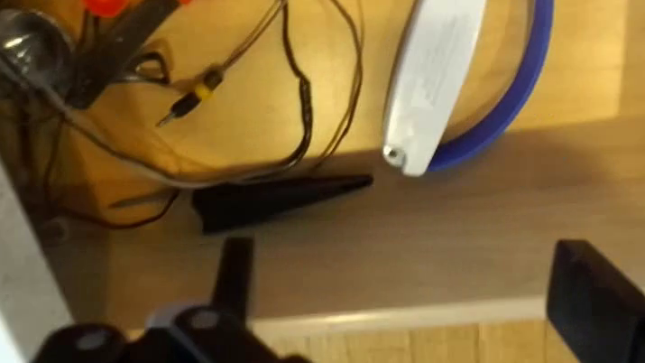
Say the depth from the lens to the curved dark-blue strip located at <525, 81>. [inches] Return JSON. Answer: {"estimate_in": 12.6}
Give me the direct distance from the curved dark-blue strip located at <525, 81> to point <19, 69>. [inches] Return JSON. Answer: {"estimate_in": 9.6}
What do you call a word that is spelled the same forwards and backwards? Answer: A word that reads the same in both directions is called a palindrome.
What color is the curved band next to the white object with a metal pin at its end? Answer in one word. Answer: Blue
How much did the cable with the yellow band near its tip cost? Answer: The photo can't show what the cable cost.
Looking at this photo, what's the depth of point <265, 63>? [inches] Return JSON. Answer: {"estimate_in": 12.9}
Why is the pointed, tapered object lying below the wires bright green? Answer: It's black, not green.
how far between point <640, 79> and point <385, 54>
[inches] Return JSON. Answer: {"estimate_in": 4.6}
